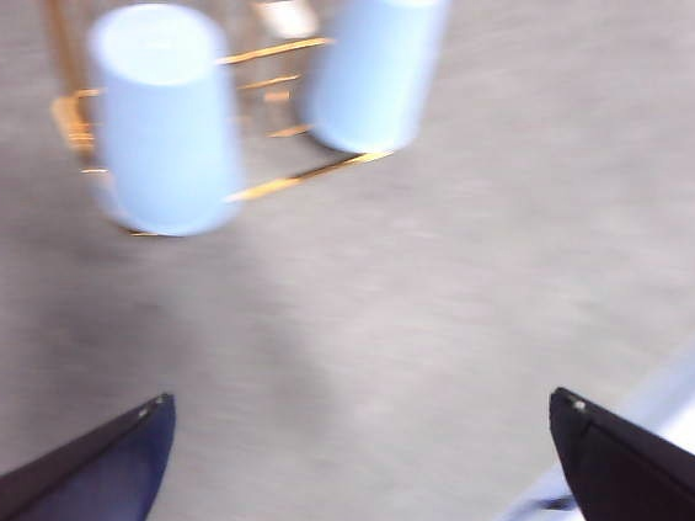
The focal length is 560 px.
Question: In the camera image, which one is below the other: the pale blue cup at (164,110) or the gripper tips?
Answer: the gripper tips

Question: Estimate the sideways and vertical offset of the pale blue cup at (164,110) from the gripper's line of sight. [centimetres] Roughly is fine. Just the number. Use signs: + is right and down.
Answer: -10, -6

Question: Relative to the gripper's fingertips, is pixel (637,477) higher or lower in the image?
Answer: lower

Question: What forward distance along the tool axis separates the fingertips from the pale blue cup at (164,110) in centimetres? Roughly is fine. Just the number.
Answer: 18

